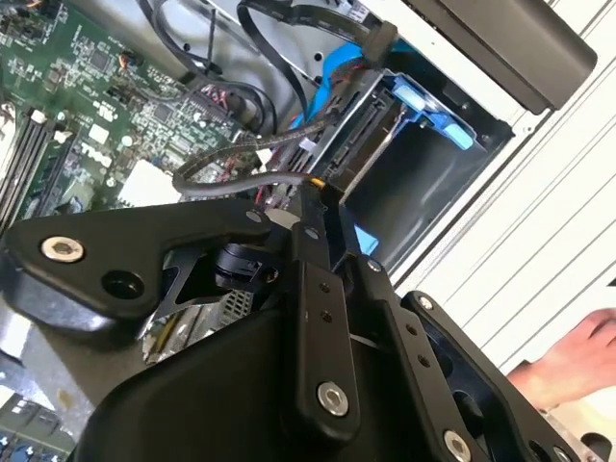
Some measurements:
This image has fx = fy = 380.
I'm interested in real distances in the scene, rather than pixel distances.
- Distance between the spot at pixel (341, 419) and the spot at pixel (127, 174) please
- 12.8 inches.
- From where the camera is, is the spot at pixel (127, 174) the more distant one compared to the spot at pixel (405, 434)? (yes/no)
- Yes.
- When you look at this photo, can you tell me which of the two, the spot at pixel (252, 114) or the spot at pixel (341, 419), is positioned farther away from the camera that took it?
- The spot at pixel (252, 114).
- Where along the depth axis is the spot at pixel (189, 400), counting from the camera?
- 2.4 inches.
- Estimate depth: the spot at pixel (463, 100).
- 7.2 inches.
- I'd like the distance from the camera to the spot at pixel (343, 395).
- 2.7 inches.
- Distance of the spot at pixel (252, 114) relative to the spot at pixel (463, 100)?
- 7.4 inches.
